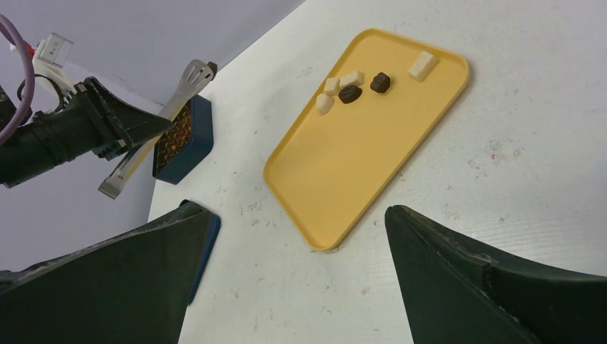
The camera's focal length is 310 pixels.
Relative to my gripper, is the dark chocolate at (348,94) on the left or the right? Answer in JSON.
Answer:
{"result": "right"}
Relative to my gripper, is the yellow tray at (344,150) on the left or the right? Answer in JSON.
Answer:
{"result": "right"}
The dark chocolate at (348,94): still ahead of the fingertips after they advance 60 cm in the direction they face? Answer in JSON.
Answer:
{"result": false}
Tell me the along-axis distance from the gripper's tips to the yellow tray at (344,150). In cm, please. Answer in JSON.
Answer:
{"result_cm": 23.4}
